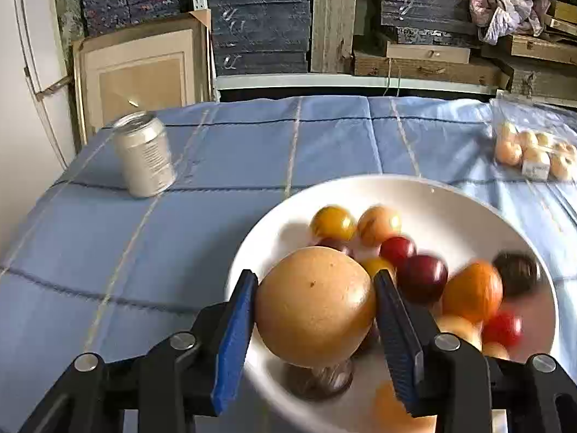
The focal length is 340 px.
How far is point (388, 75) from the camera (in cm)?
122.5
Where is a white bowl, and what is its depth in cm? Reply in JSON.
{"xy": [451, 197], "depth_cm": 31.3}
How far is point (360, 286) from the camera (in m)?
0.108
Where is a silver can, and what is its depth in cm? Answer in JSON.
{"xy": [145, 154], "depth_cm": 33.3}
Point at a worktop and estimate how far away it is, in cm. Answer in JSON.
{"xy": [217, 148], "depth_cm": 44.7}
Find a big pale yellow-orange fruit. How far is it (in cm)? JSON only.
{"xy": [314, 312], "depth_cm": 9.9}
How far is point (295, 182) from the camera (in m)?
0.387
